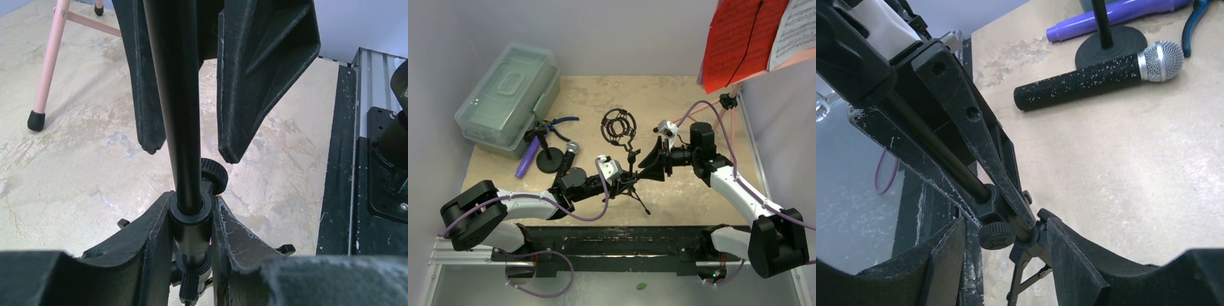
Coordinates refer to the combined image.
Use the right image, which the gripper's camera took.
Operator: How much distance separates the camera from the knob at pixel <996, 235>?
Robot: 15.8 centimeters
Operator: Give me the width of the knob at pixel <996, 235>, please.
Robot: 2.0 centimeters
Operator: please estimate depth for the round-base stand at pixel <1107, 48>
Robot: 42.3 centimeters
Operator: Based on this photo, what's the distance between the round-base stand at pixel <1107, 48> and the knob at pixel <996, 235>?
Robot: 37.4 centimeters
